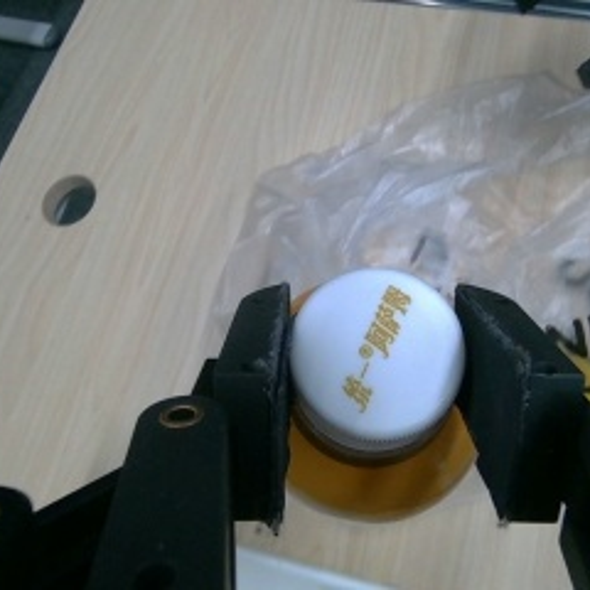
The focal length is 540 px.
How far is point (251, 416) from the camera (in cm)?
7.4
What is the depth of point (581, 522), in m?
0.071
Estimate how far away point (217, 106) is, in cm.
47.2
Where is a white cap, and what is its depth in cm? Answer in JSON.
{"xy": [374, 345], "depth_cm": 8.8}
